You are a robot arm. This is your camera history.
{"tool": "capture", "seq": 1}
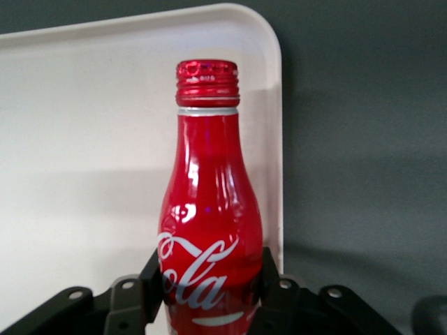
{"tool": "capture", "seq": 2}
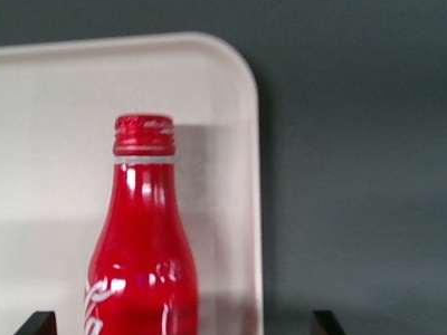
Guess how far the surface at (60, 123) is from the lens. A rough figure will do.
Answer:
about 25 centimetres
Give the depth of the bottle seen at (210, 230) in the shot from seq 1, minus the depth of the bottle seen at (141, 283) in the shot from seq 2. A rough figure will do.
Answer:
-8 centimetres
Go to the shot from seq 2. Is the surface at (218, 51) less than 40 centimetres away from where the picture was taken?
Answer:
yep
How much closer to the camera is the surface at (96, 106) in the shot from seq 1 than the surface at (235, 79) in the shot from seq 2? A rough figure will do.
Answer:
4 centimetres
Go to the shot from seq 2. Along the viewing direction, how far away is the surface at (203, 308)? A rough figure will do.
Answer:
about 24 centimetres
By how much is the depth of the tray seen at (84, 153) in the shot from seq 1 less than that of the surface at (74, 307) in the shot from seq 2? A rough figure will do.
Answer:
4 centimetres
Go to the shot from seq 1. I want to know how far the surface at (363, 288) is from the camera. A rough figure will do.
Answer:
about 18 centimetres
